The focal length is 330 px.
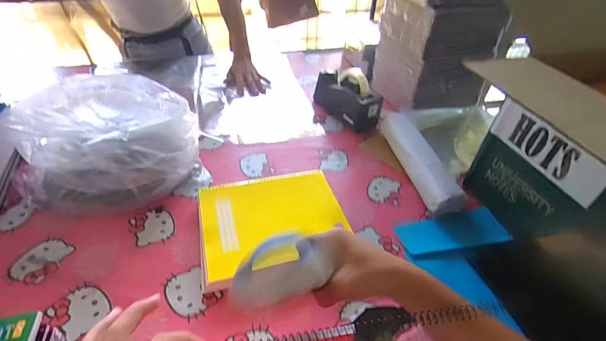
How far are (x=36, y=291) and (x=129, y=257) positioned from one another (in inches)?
5.17

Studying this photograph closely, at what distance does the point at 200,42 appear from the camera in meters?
1.242

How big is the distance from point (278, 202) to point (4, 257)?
0.456 metres

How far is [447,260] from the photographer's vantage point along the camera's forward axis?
577 millimetres

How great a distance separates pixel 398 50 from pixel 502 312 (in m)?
0.688

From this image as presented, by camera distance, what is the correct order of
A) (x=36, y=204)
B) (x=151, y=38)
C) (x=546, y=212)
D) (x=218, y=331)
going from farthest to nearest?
1. (x=151, y=38)
2. (x=36, y=204)
3. (x=546, y=212)
4. (x=218, y=331)

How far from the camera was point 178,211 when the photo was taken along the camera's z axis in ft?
2.094

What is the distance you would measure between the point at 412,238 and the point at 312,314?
0.241m

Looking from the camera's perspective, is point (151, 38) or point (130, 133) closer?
point (130, 133)

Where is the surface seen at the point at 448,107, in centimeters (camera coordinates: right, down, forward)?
(45.5, -19.8, 103.8)

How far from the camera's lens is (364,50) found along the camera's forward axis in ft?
3.527

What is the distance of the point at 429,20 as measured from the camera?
0.786 meters

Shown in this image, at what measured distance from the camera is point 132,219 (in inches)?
24.20

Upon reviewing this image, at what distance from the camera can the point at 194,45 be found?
48.14 inches

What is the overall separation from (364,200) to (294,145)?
0.232 m

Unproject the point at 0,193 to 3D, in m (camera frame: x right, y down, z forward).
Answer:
(-0.562, 0.042, 0.617)

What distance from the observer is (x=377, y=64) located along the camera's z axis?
102.4 centimetres

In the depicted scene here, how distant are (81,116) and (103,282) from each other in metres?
0.337

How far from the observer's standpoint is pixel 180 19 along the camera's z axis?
1.157 meters

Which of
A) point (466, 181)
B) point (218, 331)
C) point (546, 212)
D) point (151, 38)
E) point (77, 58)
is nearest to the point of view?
point (218, 331)

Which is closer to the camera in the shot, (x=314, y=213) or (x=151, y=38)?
(x=314, y=213)

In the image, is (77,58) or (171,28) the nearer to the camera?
(171,28)

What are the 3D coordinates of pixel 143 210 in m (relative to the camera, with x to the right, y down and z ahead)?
(-0.300, 0.076, 0.624)
